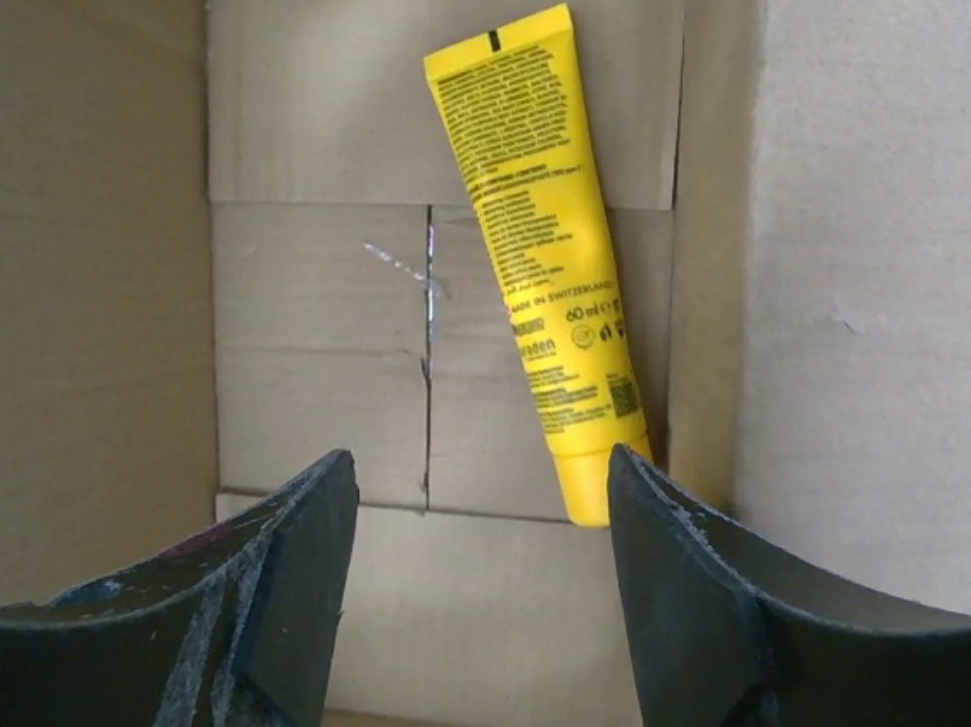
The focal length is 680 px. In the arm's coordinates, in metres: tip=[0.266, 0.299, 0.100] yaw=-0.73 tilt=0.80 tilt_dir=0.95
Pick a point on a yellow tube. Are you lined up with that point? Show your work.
Yellow tube: pixel (507, 85)
Spot straight below the gripper: (512, 416)
Gap right in the picture ≈ -0.001 m
Gap up in the picture ≈ 0.100 m
Picture right, in the arm's axes = (cos(yaw), sin(yaw)) = (cos(-0.73), sin(-0.73)) = (0.745, -0.667)
Picture up, in the arm's axes = (-sin(yaw), cos(yaw)) = (0.667, 0.745)
Move = gap right · picture right + gap up · picture up = -0.001 · (0.745, -0.667) + 0.100 · (0.667, 0.745) = (0.066, 0.075) m
Target = tip + move = (0.266, 0.299) + (0.066, 0.075) = (0.332, 0.374) m
Length of the move = √(0.066² + 0.075²) = 0.100 m
Lined up (within 0.02 m)? 0.100 ≥ 0.02, so no
